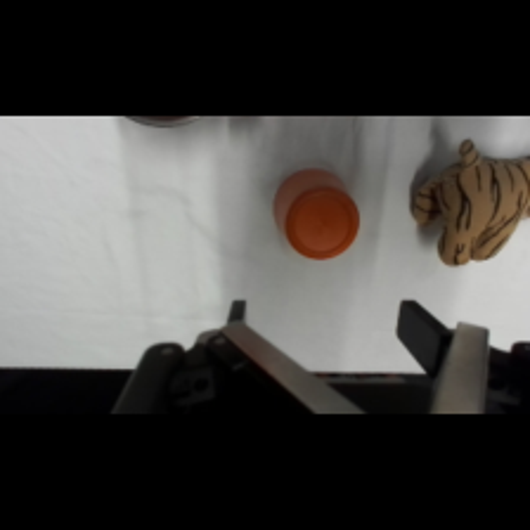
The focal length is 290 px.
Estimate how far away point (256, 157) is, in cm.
28.3
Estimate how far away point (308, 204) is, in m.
0.21
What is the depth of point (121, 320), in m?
0.35
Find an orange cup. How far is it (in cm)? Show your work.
Location: (315, 211)
Edge pixels: (285, 232), (347, 197)
Apparent size = √((347 − 285)² + (232 − 197)²) = 71 px
True size ≈ 5.2 cm
Distance from the camera = focal length × true size ÷ apparent size = 290 × 5.2 ÷ 71 = 21.2 cm
